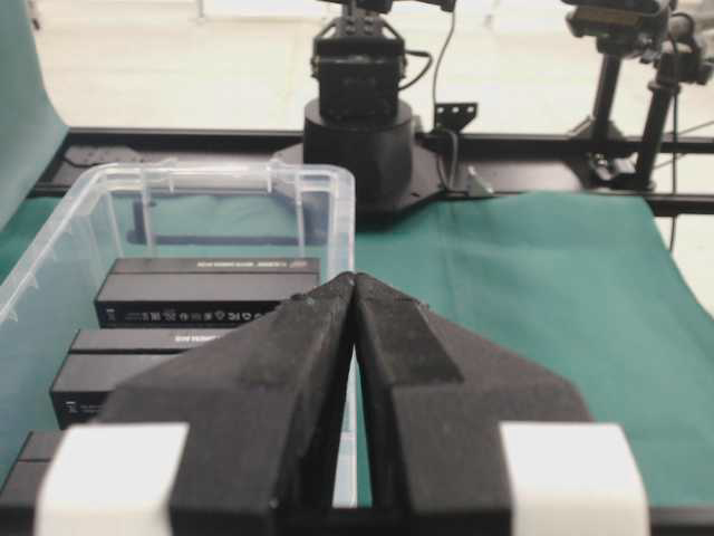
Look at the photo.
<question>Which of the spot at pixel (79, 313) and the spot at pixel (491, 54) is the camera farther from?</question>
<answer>spot at pixel (491, 54)</answer>
